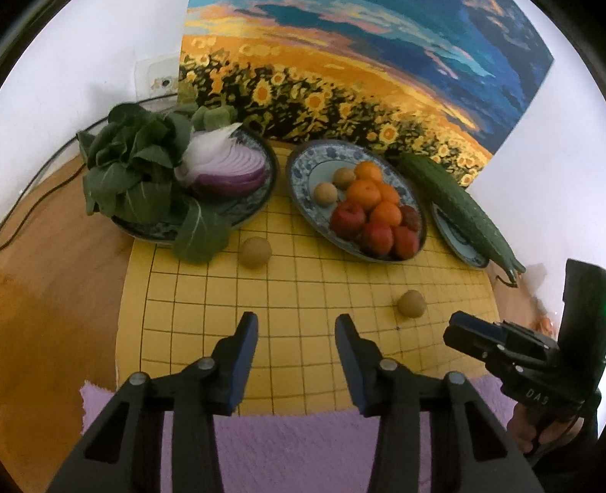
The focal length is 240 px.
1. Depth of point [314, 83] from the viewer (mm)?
224 mm
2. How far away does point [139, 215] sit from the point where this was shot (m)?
0.133 m
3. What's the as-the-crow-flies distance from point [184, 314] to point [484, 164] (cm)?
49.5 cm
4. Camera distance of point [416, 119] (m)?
0.262 m
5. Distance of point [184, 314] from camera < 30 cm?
yes
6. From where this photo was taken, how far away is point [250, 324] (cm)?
10.3 cm
